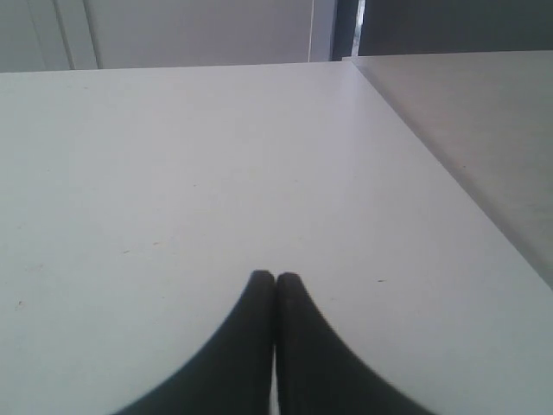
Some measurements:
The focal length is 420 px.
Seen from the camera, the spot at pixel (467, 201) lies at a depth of 411 mm.
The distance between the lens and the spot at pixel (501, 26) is 874 mm.
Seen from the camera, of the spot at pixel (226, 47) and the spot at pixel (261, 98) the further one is the spot at pixel (226, 47).
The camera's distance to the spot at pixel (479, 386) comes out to 260 mm.
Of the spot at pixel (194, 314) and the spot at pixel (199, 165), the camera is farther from the spot at pixel (199, 165).
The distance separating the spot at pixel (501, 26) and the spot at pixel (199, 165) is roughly 749 mm.
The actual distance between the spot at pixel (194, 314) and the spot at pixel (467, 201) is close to 275 mm.
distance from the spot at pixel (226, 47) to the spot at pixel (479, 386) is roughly 833 mm
